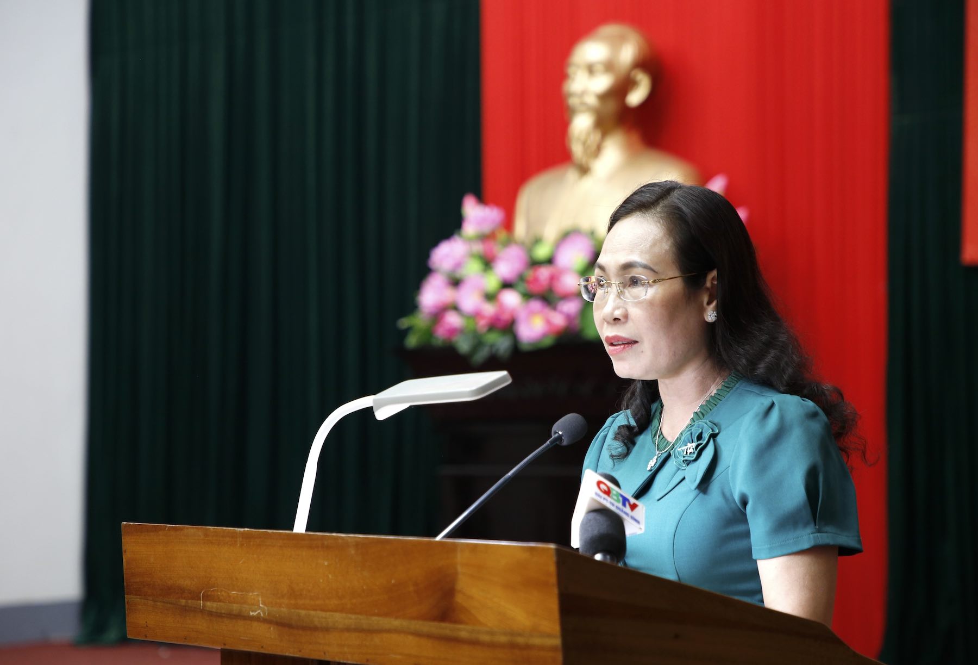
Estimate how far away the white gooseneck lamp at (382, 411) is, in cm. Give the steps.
Opposite edges: (293, 531), (509, 374)
True size across the view ≈ 25.5 cm
Apparent size = √((509 - 293)² + (531 - 374)²) = 267 px
Focal length ≈ 4070 px
Depth = focal length · true size / apparent size = 4070 · 25.5 / 267 = 388.7 cm
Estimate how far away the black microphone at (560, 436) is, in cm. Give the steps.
Opposite edges: (435, 537), (587, 424)
True size across the view ≈ 18.3 cm
Apparent size = √((587 - 435)² + (537 - 424)²) = 189 px
Depth = focal length · true size / apparent size = 4070 · 18.3 / 189 = 394.1 cm
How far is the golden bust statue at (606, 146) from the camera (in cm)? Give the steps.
Opposite edges: (602, 25), (602, 237)
True size across the view ≈ 32.3 cm
Apparent size = 237 - 25 = 212 px
Depth = focal length · true size / apparent size = 4070 · 32.3 / 212 = 620.1 cm
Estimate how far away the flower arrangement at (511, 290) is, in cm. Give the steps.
Opposite edges: (397, 324), (595, 324)
True size across the view ≈ 26.8 cm
Apparent size = 595 - 397 = 198 px
Depth = focal length · true size / apparent size = 4070 · 26.8 / 198 = 550.9 cm
